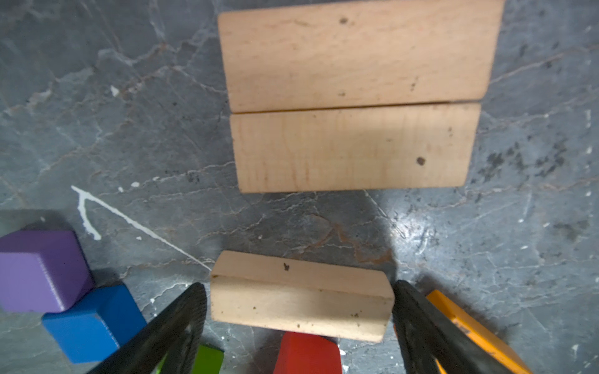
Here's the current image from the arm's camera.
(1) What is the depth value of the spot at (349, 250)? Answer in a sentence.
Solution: It's 9.4 centimetres away.
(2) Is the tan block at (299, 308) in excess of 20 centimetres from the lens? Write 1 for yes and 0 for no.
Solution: 0
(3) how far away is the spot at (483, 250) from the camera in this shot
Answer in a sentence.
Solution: The spot at (483, 250) sits about 9.2 centimetres away.
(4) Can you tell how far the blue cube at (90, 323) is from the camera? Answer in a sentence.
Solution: I'd estimate 9.4 centimetres.
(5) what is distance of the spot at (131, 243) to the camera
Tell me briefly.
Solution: 9.8 centimetres.
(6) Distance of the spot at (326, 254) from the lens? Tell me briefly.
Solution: Roughly 9.6 centimetres from the viewpoint.
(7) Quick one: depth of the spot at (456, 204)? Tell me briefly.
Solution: Approximately 8.6 centimetres.
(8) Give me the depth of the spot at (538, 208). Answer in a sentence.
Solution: Its depth is about 8.5 centimetres.
